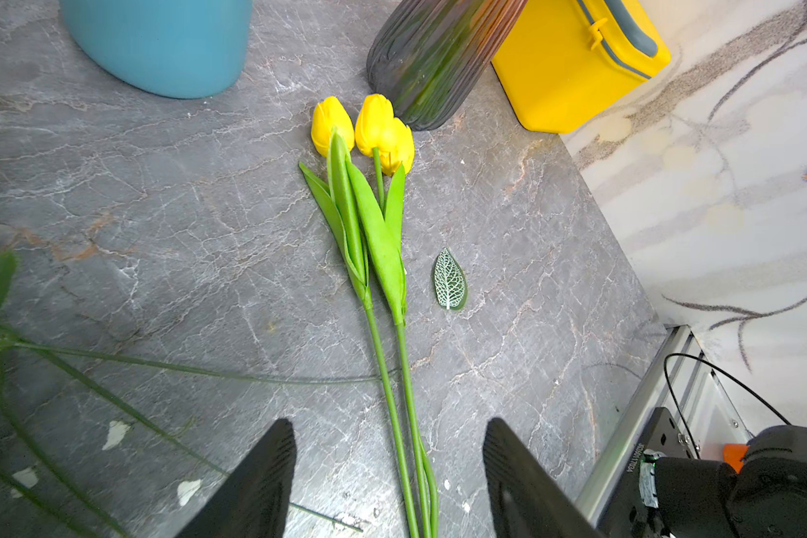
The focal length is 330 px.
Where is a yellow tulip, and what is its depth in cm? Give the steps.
Pixel: (330, 116)
Endpoints: (311, 131), (350, 120)
Span in the image = √((350 - 311)² + (131 - 120)²) = 41 px
Actual span ≈ 3.1 cm
Depth = focal length × actual span / span in the image = 330 × 3.1 / 41 = 25.0 cm
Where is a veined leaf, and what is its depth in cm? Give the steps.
Pixel: (451, 285)
Endpoints: (442, 250), (456, 309)
Span in the image = √((456 - 442)² + (309 - 250)²) = 61 px
Actual span ≈ 5.1 cm
Depth = focal length × actual span / span in the image = 330 × 5.1 / 61 = 27.6 cm
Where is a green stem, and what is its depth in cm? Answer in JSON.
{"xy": [369, 311], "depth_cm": 22.9}
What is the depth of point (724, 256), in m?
0.480
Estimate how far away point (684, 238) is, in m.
0.508
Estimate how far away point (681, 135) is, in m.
0.484
